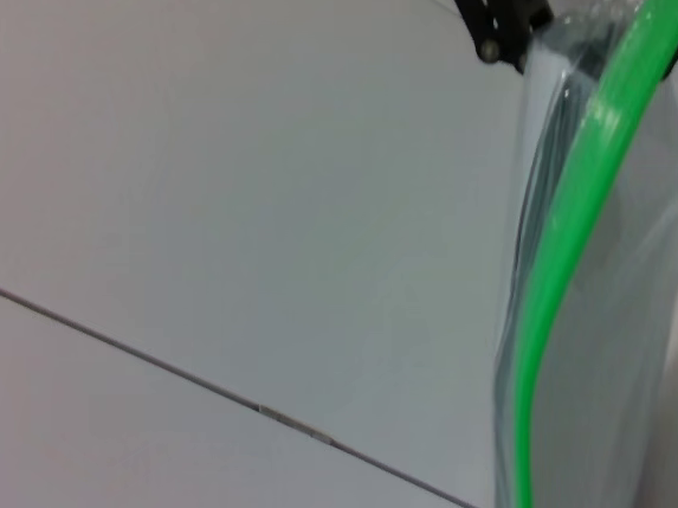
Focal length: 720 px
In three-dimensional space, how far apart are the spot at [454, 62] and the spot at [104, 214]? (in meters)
around 0.279 m
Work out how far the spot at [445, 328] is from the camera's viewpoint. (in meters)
around 0.449 m
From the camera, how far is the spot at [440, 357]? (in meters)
around 0.441 m
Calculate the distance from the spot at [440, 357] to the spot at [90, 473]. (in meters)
around 0.210 m
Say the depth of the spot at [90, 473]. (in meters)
around 0.338 m
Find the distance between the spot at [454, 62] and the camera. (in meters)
around 0.525 m
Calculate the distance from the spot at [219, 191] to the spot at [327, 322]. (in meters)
around 0.097 m
